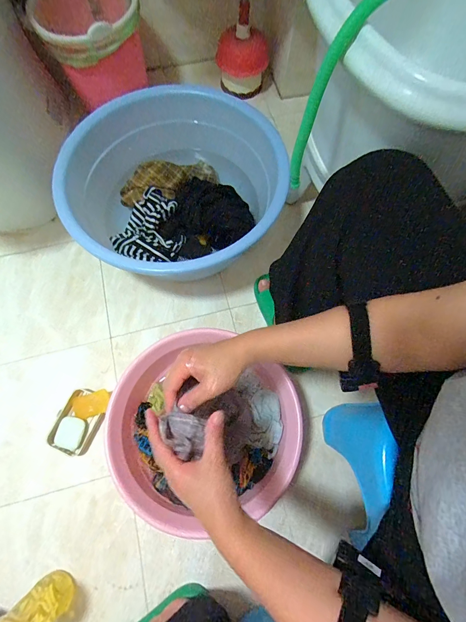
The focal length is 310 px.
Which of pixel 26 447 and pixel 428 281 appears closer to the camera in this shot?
pixel 428 281

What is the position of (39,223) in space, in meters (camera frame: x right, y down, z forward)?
(-0.531, -0.240, 0.856)

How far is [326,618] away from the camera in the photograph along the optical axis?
272mm

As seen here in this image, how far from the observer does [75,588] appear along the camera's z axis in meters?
0.597

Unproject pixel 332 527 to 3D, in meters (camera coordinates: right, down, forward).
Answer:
(0.198, 0.433, 0.624)

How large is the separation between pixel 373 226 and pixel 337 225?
0.059 m

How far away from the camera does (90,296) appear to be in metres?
0.783

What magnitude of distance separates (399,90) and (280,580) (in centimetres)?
53.7

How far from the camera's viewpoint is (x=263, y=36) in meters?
0.871

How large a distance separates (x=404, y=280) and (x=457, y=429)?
398mm

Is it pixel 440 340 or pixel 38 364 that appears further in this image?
pixel 38 364

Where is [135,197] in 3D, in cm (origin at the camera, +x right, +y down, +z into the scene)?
(-25.1, -28.9, 79.7)

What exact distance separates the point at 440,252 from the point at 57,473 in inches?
33.98

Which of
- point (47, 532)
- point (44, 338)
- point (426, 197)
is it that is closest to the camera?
point (426, 197)

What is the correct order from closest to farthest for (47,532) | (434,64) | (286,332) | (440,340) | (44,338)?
(440,340), (286,332), (434,64), (47,532), (44,338)

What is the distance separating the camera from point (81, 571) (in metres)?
0.609

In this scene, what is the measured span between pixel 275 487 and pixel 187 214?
0.621 m

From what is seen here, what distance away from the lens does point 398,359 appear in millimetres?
349

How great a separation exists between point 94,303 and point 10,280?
0.773ft

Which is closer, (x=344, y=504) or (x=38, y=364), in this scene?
(x=344, y=504)

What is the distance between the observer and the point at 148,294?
792mm

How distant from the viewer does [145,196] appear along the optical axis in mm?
773

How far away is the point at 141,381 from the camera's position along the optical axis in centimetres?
68.7
